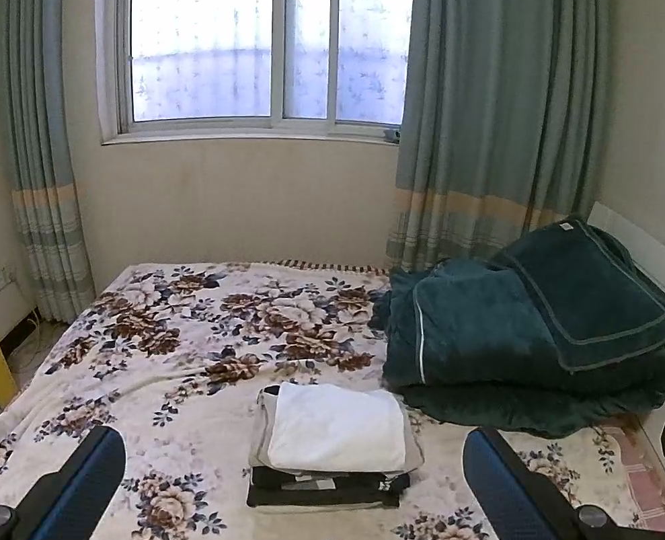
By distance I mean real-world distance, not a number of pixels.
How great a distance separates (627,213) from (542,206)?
0.386 metres

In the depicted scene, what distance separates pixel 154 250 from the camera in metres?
1.859

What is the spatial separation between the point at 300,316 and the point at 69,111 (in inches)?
59.04

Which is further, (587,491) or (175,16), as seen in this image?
(175,16)

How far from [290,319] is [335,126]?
89.2cm

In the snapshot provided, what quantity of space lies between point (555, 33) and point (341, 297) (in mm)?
1393

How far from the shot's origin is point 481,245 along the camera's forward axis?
1.743 metres

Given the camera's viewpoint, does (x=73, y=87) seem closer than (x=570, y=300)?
No

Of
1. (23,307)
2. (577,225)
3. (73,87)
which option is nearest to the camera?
(577,225)

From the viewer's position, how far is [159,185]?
5.649 feet

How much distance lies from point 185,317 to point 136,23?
4.829ft

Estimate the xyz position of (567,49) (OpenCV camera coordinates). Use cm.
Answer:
(96.3, -90.0, 127.9)

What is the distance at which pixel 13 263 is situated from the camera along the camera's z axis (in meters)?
1.724

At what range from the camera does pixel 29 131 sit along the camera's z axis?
4.733 ft

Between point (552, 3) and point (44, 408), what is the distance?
2.199 m

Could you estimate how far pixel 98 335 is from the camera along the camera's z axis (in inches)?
44.93

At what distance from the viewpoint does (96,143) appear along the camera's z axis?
5.397 ft

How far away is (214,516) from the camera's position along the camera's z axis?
2.198ft

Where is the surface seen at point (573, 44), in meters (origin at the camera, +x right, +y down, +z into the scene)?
(1.003, -0.936, 1.283)

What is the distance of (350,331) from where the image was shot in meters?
1.248

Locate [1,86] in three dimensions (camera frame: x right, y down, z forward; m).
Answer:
(-1.530, -0.937, 1.331)

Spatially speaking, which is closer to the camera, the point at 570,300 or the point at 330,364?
the point at 570,300

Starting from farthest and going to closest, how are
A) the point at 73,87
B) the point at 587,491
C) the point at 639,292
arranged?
the point at 73,87
the point at 639,292
the point at 587,491
